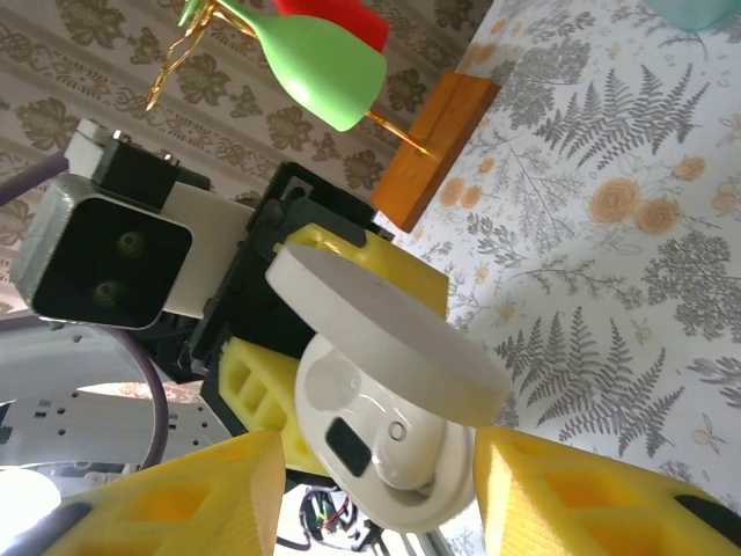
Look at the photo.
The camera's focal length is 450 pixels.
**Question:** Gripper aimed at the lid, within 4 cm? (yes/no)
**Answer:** Yes.

